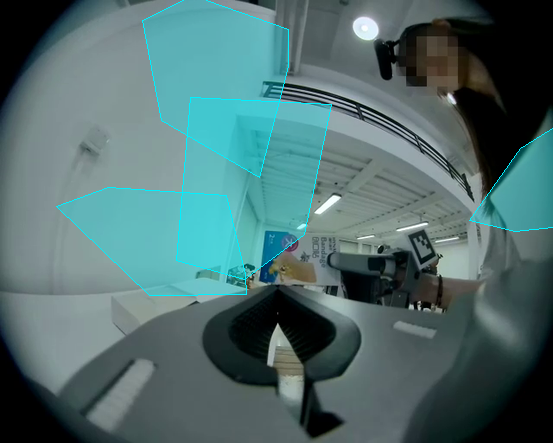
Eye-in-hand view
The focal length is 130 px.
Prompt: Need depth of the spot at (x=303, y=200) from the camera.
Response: 392 cm

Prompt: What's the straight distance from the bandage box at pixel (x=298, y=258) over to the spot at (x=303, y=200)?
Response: 387 cm

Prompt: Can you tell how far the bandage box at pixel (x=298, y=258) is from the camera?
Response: 20 cm

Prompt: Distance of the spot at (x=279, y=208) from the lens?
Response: 496 cm

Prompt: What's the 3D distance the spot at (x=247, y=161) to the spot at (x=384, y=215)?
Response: 447 cm

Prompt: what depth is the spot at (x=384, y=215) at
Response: 362 cm

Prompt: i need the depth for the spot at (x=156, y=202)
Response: 57 cm

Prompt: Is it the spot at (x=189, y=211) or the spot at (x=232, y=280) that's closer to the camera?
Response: The spot at (x=189, y=211)

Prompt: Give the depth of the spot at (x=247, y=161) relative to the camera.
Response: 221 cm

